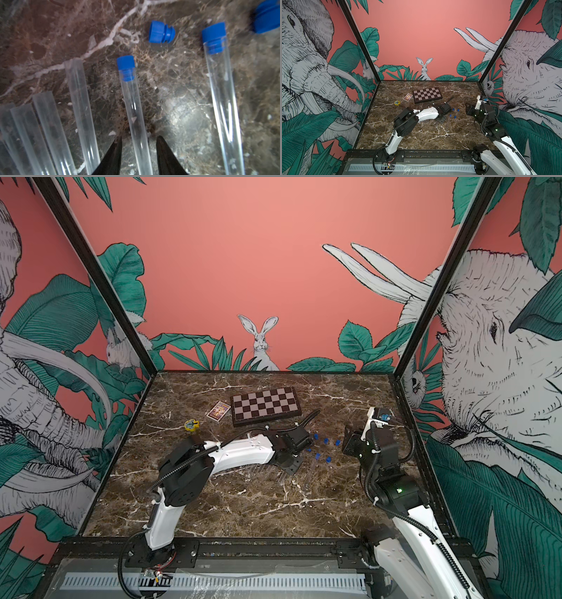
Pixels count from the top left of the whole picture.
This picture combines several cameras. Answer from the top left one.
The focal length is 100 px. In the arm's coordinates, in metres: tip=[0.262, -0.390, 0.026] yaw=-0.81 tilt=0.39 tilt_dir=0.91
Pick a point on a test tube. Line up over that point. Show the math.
Test tube: pixel (134, 115)
Going straight down, the gripper lands at: (138, 134)
Error right in the picture: about -0.003 m
Error up in the picture: about 0.020 m
Picture right, in the arm's axes = (cos(yaw), sin(yaw)) = (cos(-0.81), sin(-0.81)) = (0.689, -0.724)
Picture up, in the arm's axes = (-sin(yaw), cos(yaw)) = (0.724, 0.689)
Move = error right * picture right + error up * picture up = -0.003 * (0.689, -0.724) + 0.020 * (0.724, 0.689) = (0.012, 0.016) m
New position = tip + move = (0.262, -0.390) + (0.012, 0.016) = (0.274, -0.374) m
Distance to move = sqrt(0.012^2 + 0.016^2) = 0.02000 m
Already lined up (within 0.02 m)? 0.02000 >= 0.02, so no
